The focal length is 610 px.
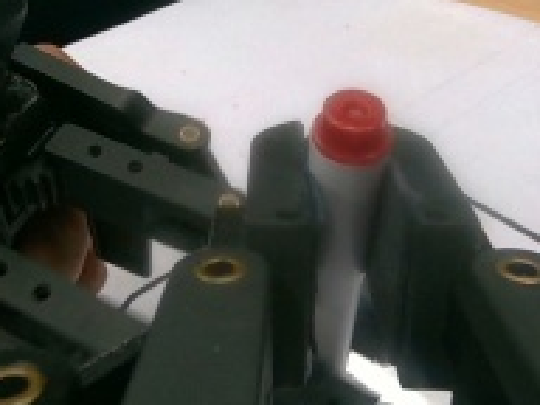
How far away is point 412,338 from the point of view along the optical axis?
0.081 m

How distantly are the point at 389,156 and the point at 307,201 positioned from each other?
0.017 meters

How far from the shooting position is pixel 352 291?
102 mm

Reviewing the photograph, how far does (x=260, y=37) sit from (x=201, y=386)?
0.422m

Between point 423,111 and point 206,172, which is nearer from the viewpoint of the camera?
point 206,172

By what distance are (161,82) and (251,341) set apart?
0.379 meters

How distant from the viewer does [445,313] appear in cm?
7.9

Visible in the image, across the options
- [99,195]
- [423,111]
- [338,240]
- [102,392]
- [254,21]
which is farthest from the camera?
[254,21]

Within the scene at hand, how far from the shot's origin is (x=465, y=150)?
0.314 m

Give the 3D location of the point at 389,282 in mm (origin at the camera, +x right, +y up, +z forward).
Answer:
(17, -11, 86)

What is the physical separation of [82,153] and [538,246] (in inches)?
7.61

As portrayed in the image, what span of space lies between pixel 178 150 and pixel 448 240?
86mm

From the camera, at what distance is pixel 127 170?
5.50 inches

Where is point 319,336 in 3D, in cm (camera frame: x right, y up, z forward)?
(0.9, -2.3, 10.8)

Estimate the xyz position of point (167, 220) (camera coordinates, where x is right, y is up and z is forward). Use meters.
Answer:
(-0.023, -0.004, 0.140)

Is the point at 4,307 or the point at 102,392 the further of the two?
the point at 4,307

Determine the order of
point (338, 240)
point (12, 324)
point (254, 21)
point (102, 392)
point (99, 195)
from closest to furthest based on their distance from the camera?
point (102, 392) < point (338, 240) < point (12, 324) < point (99, 195) < point (254, 21)

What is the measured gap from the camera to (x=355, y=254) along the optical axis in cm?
9.8

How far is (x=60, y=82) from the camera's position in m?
0.150

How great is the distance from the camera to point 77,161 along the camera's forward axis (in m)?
0.138

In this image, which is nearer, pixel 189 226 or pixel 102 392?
pixel 102 392

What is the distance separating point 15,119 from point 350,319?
88mm

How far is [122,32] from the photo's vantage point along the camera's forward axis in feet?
1.645
